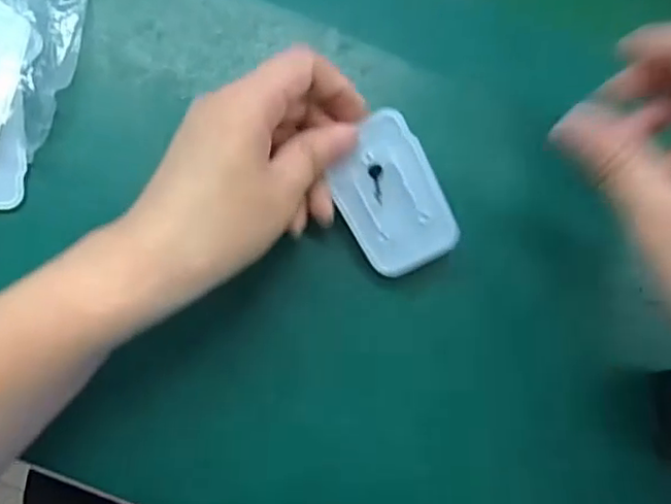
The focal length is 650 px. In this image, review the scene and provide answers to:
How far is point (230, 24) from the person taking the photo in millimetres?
325

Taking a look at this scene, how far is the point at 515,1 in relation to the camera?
346 millimetres

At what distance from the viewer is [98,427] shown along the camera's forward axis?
30.4cm

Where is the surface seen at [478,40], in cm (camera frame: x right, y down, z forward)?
(7.5, -11.1, 33.9)

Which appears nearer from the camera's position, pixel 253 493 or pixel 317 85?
pixel 317 85

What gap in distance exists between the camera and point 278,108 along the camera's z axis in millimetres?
256

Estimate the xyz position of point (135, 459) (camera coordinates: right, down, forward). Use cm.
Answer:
(-9.3, 9.6, 30.9)

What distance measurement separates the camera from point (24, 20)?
306mm

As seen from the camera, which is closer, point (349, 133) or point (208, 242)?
point (208, 242)

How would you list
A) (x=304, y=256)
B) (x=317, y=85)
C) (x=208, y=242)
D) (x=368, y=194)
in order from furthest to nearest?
1. (x=304, y=256)
2. (x=368, y=194)
3. (x=317, y=85)
4. (x=208, y=242)

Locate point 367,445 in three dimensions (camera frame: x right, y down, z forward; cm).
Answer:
(1.6, 9.7, 33.5)

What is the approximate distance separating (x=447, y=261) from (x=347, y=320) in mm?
60

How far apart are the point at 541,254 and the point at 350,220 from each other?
104 millimetres

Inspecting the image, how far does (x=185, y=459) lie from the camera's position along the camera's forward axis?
1.038 ft

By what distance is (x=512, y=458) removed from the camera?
13.39 inches

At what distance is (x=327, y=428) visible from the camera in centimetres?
33.3

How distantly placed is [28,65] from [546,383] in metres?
0.300

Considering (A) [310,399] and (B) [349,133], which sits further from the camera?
(A) [310,399]

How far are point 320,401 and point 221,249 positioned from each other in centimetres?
12.6

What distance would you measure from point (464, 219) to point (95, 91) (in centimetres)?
19.4

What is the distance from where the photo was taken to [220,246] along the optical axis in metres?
0.238

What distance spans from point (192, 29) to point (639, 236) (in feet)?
0.743

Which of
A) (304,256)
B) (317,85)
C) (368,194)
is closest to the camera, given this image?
(317,85)
